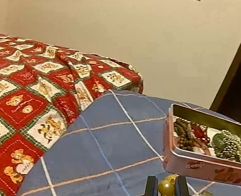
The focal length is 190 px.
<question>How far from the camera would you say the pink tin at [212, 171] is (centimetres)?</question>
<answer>25.9 cm</answer>
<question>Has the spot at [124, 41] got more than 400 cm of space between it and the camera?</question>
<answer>no</answer>
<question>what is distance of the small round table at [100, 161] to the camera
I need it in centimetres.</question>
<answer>26.4 cm</answer>
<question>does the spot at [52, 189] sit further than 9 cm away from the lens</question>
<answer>yes</answer>
